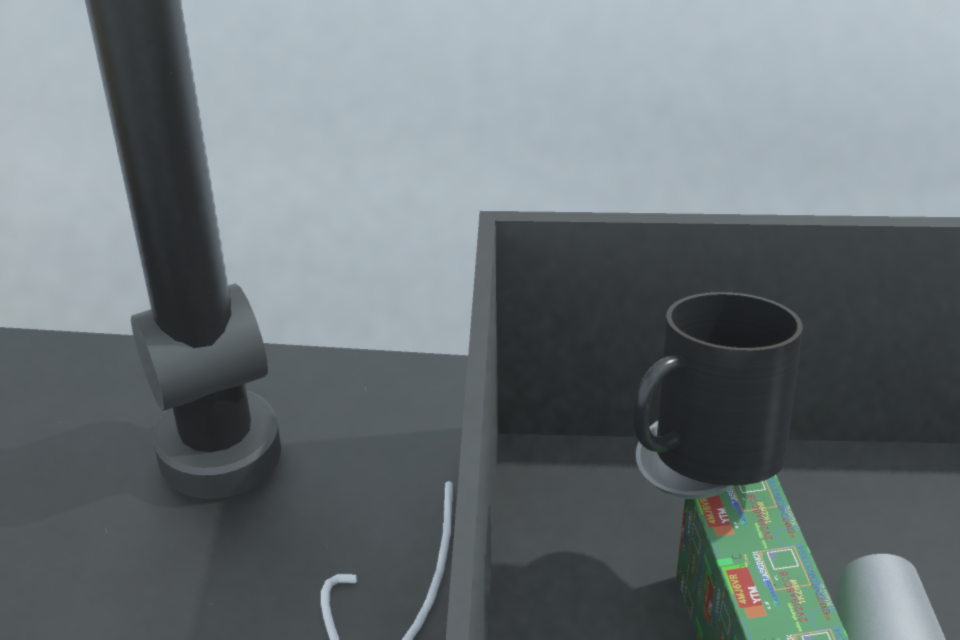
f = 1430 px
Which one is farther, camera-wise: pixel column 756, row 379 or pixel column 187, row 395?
The more distant is pixel column 187, row 395.
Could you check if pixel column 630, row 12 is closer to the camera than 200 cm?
Yes.
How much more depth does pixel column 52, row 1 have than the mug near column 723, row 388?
Approximately 48.6 cm.
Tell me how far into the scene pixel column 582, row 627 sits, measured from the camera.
It's roughly 102.4 cm from the lens.
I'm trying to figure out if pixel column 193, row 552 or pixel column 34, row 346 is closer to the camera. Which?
Pixel column 193, row 552 is nearer the lens.
